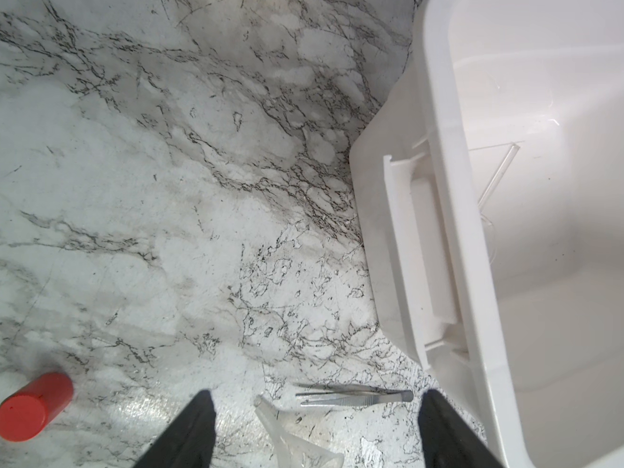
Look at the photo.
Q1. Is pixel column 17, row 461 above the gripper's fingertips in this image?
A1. No

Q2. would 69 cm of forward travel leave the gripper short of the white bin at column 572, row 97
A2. No

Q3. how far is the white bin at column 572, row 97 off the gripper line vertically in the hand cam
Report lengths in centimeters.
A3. Up 5.3 cm

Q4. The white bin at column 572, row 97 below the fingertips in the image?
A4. No

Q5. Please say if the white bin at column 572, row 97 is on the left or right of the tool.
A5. Right

